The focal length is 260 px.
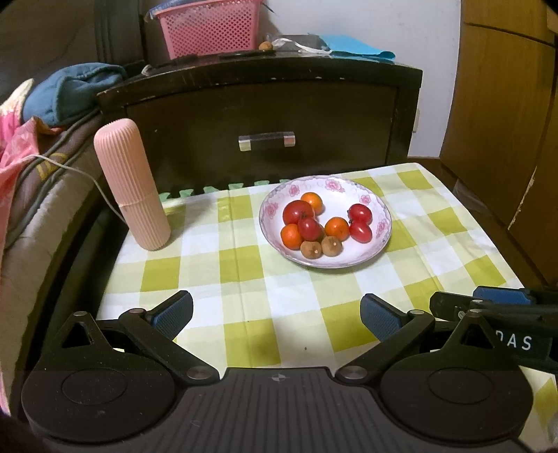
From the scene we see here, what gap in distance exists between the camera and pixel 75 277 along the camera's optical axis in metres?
0.265

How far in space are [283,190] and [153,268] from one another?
0.223 meters

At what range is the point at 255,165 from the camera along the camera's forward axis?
0.439 metres

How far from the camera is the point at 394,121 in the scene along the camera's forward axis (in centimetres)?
39.7

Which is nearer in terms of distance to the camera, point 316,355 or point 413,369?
point 413,369

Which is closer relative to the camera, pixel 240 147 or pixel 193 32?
pixel 240 147

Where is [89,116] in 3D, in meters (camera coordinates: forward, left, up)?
(0.320, 0.316, 0.200)

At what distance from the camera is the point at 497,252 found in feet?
0.998

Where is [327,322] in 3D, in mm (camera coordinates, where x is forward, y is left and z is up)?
(274, -56, -97)

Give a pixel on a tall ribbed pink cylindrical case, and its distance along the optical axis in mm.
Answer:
[130, 184], 269 mm

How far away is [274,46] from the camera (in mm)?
410

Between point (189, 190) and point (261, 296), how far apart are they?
0.257 metres

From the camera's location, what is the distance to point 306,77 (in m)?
0.339

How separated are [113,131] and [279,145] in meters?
0.254

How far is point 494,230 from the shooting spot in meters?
0.636

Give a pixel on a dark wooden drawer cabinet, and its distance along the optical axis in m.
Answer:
[264, 108], 0.371 m

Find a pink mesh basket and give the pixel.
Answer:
(209,27)

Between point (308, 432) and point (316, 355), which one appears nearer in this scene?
point (308, 432)

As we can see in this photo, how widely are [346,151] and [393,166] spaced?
0.106m

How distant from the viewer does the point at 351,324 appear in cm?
27.0
